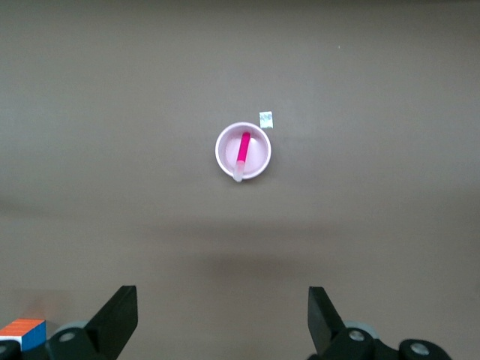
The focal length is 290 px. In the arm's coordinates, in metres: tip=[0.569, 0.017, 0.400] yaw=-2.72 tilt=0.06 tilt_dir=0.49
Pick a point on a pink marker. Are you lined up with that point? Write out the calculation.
Pink marker: pixel (245, 136)
Going straight down, the gripper lands at: (250, 195)
Offset right in the picture ≈ -0.006 m
Offset up in the picture ≈ 0.112 m
Picture right, in the arm's axes = (cos(yaw), sin(yaw)) = (cos(-2.72), sin(-2.72)) = (-0.912, -0.409)
Picture up, in the arm's axes = (-sin(yaw), cos(yaw)) = (0.409, -0.912)
Move = offset right · picture right + offset up · picture up = -0.006 · (-0.912, -0.409) + 0.112 · (0.409, -0.912) = (0.051, -0.100) m
Target = tip + move = (0.569, 0.017) + (0.051, -0.100) = (0.620, -0.083) m
Distance to move = √(0.051² + (-0.100)²) = 0.112 m
Lined up (within 0.02 m)? 0.112 ≥ 0.02, so no
